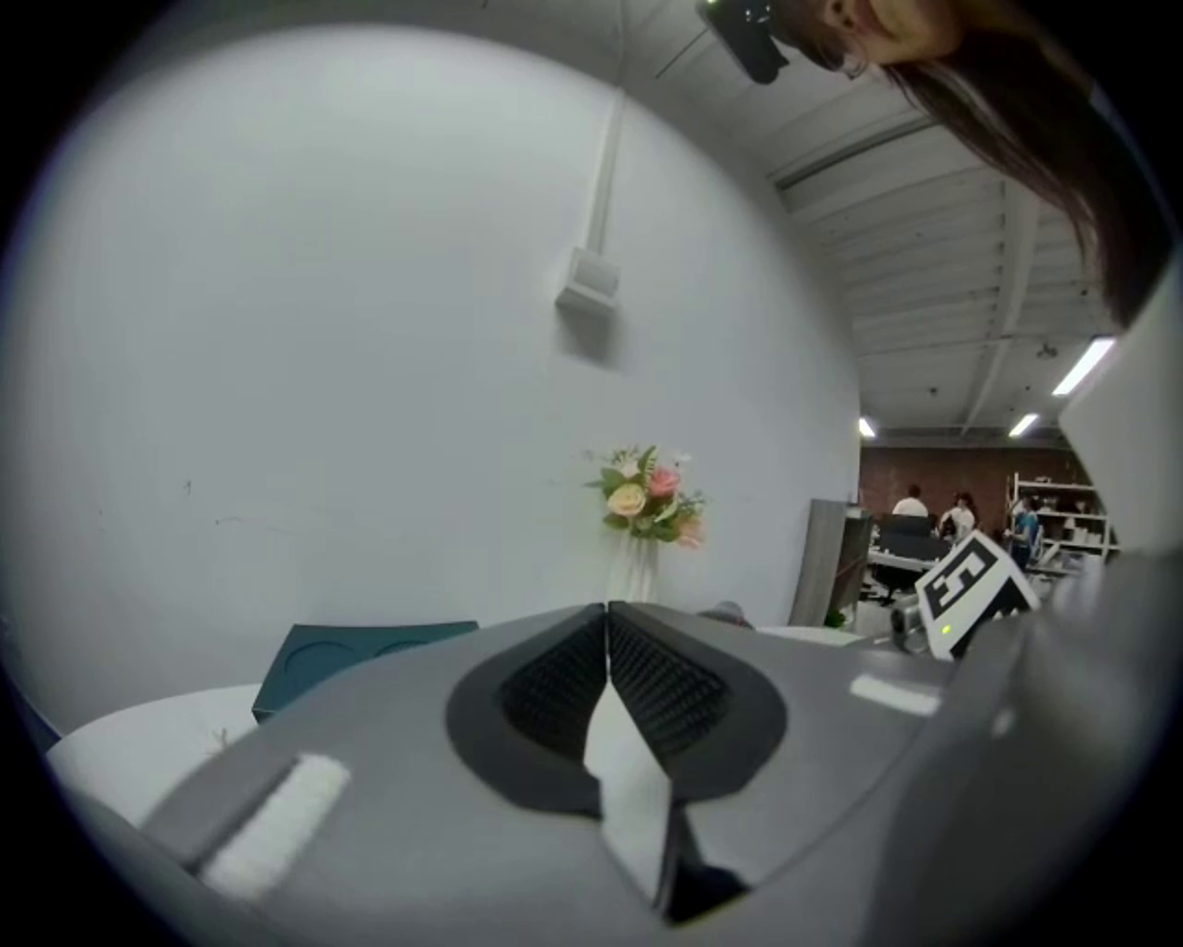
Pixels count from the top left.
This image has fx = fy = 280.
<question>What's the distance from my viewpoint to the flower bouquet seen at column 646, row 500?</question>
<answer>0.30m</answer>
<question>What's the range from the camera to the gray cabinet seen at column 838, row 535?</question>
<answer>0.73m</answer>
